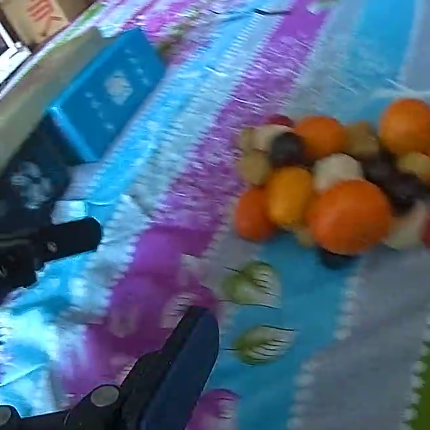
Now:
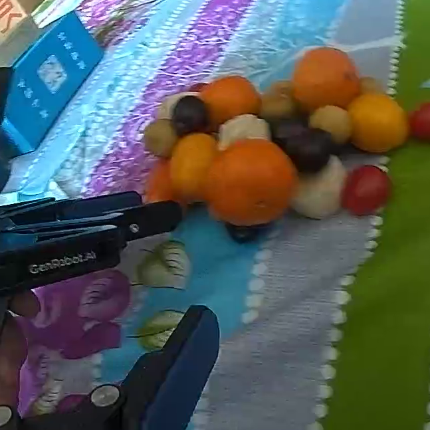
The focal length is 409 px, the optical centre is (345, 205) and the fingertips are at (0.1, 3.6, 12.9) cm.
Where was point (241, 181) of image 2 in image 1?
[345, 216]
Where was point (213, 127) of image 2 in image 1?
[307, 162]
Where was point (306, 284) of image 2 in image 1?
[392, 307]
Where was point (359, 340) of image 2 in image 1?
out of view
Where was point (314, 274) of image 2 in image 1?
[400, 299]
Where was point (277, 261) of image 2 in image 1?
[366, 287]
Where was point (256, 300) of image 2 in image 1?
[347, 319]
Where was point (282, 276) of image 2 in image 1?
[370, 300]
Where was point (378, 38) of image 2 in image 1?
out of view
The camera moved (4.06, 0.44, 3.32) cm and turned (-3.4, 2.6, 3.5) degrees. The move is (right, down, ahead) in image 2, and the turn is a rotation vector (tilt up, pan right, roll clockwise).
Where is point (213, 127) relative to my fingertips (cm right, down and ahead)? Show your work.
In image 1: (307, 162)
Lens distortion: too large to triangulate
Depth ~ 23.9 cm
Right of the camera ~ -8.1 cm
Down from the camera ~ -4.7 cm
Offset = (right, down, depth) - fingertips = (-8.1, -4.7, 23.9) - (0.1, 3.6, 12.9) = (-8.2, -8.3, 11.0) cm
If I closed now, would that point be between the fingertips? no
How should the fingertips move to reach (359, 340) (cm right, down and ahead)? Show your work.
In image 1: out of view, so can't triangulate
Depth ~ 17.8 cm
Right of the camera ~ 0.6 cm
Down from the camera ~ 6.1 cm
Offset = (right, down, depth) - fingertips = (0.6, 6.1, 17.8) - (0.1, 3.6, 12.9) = (0.5, 2.5, 4.9) cm
If I closed now, would that point be between the fingertips? no
